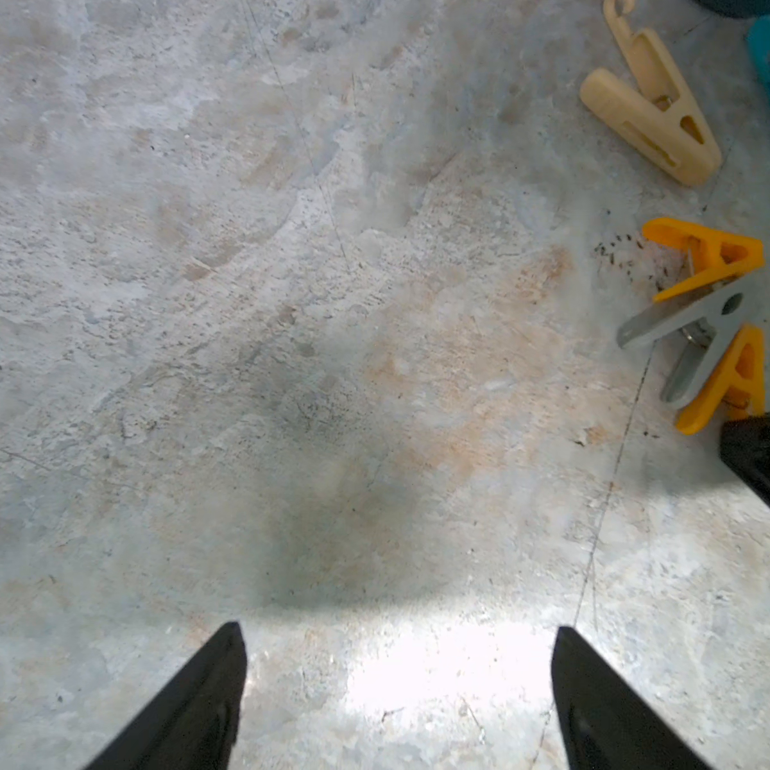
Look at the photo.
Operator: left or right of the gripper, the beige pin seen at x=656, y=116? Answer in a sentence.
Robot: Aligning the TCP with the beige pin seen at x=656, y=116 requires a shift to the right.
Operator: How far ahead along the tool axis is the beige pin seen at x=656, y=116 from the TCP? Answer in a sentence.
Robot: Depth-wise, along the approach, the beige pin seen at x=656, y=116 lies in front of the fingers by 12.3 cm.
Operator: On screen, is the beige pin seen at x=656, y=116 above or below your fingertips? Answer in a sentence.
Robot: The beige pin seen at x=656, y=116 appears above the fingertips in the picture.
